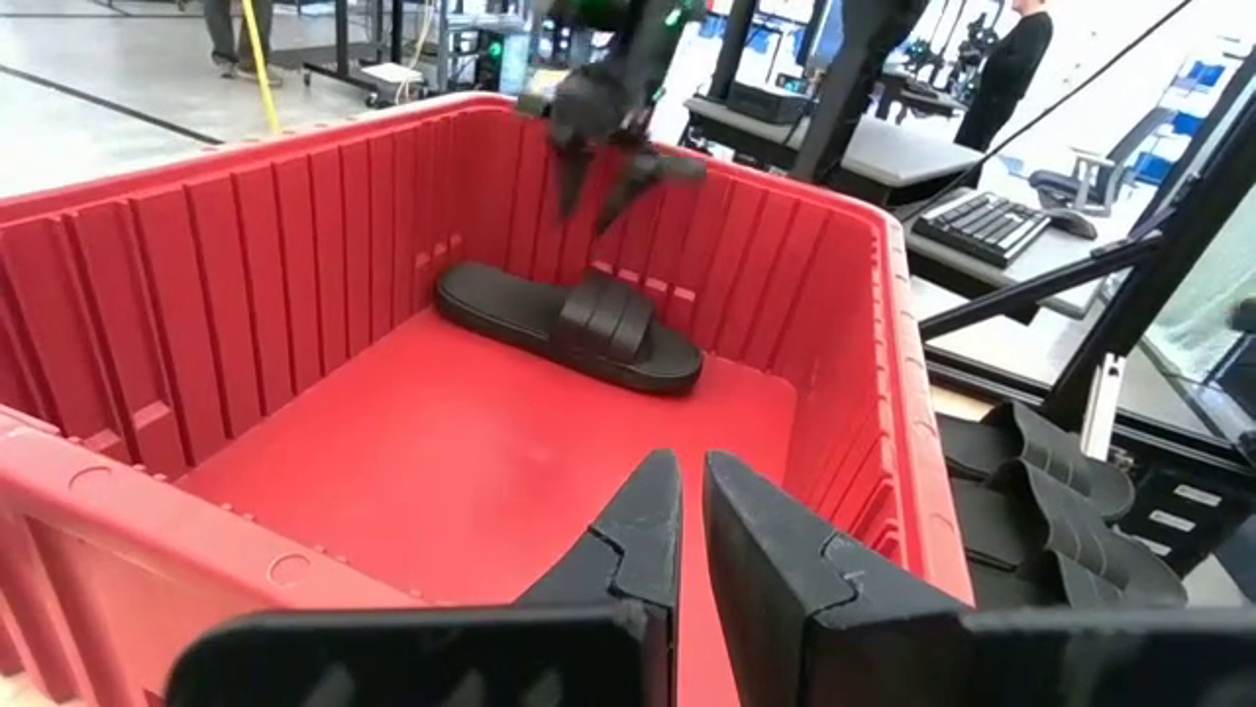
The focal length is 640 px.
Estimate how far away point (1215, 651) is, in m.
0.035
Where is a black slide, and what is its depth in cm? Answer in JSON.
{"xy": [591, 326], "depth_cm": 60.2}
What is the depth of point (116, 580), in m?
0.219
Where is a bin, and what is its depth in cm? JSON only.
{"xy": [289, 450], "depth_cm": 45.5}
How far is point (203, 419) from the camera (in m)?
0.414
